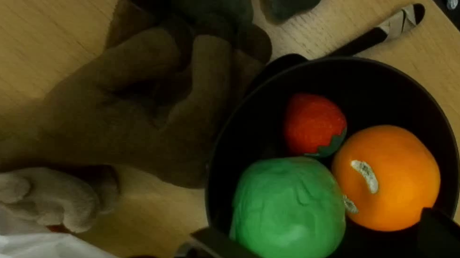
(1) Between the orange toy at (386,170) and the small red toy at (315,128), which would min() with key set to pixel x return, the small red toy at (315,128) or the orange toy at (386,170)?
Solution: the small red toy
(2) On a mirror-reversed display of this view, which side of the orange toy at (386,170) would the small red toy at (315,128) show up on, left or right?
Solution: right
